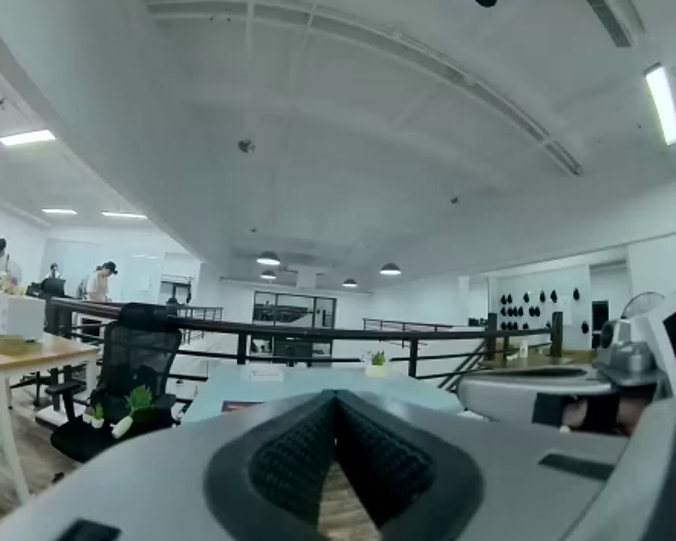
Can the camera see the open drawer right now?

no

